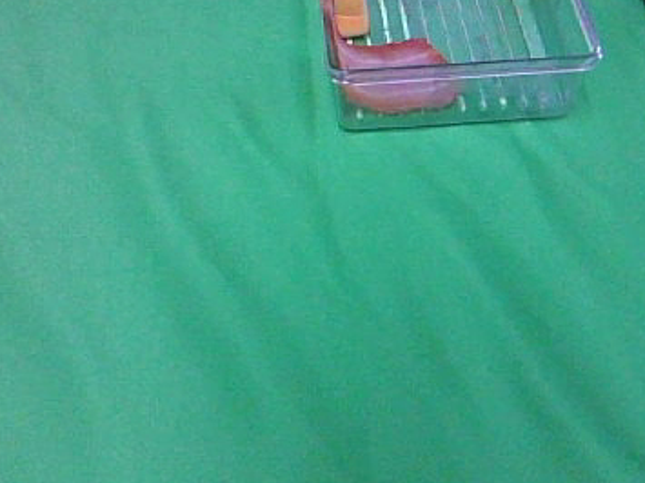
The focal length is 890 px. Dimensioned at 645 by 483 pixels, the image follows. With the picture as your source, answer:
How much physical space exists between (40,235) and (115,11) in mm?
151

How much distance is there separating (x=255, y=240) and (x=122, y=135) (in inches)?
3.73

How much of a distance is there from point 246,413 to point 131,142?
15.5cm

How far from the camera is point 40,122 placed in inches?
18.13

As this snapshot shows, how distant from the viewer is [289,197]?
43.4cm

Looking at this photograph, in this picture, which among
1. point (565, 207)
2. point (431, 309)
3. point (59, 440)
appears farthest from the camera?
point (565, 207)

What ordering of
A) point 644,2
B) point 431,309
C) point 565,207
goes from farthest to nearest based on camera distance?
point 644,2, point 565,207, point 431,309

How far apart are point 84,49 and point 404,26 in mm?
178

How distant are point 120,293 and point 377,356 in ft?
0.383

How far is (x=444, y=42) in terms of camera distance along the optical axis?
0.489 m

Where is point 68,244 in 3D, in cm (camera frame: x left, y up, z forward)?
(11.7, -0.1, 42.1)

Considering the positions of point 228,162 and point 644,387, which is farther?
point 228,162

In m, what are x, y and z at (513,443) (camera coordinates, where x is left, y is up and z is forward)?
(-0.076, -0.080, 0.371)

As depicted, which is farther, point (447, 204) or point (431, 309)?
point (447, 204)

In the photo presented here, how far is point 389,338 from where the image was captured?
39.4 centimetres

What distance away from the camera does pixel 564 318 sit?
399mm

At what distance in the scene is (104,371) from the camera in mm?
389

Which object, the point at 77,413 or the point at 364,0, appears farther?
the point at 364,0

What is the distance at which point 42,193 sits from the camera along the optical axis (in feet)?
1.434

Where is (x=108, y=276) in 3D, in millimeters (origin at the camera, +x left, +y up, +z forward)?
(96, -15, 412)

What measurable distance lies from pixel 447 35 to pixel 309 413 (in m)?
0.229

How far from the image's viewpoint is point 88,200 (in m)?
0.434

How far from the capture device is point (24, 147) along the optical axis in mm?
452
